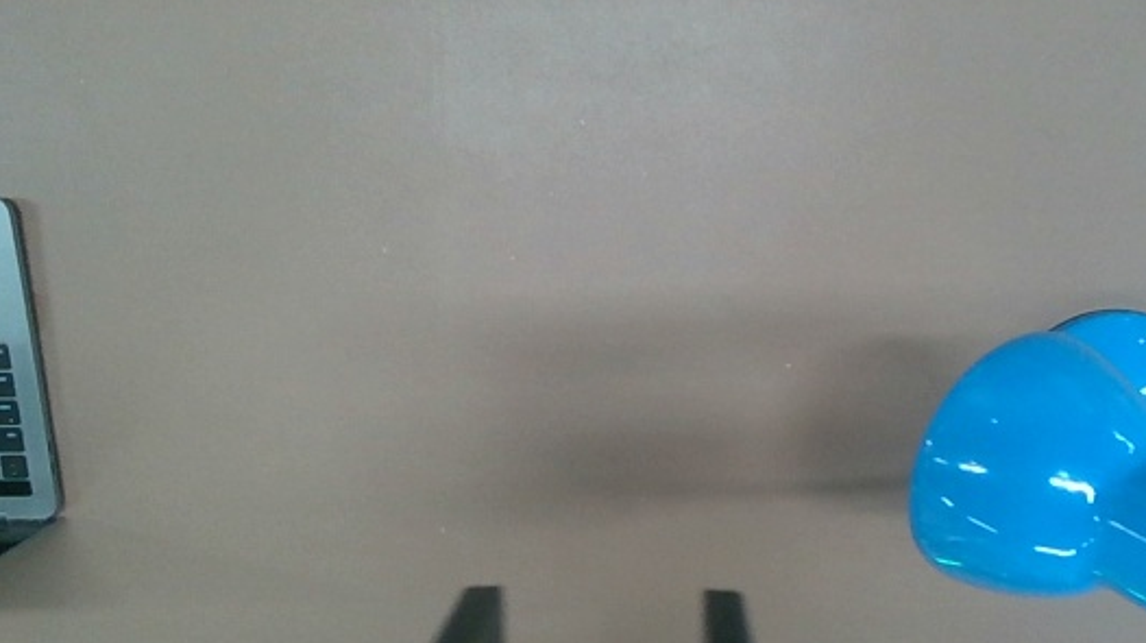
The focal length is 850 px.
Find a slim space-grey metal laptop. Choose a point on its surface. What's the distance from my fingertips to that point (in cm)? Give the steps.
Where the fingertips would meet: at (607, 639), depth ≈ 16.4 cm
Slim space-grey metal laptop: at (11, 491), depth ≈ 54.9 cm
Forward = object depth − fingertip depth = 54.9 − 16.4 = 38.5 cm
Right of the fingertips ≈ -41.7 cm
Down from the fingertips ≈ 4.5 cm
Straight-line distance = √(forward² + right² + down²) = √(38.5² + (-41.7)² + 4.5²) = 56.9 cm
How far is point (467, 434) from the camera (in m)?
0.556
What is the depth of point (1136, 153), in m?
0.528
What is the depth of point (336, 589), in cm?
57.6
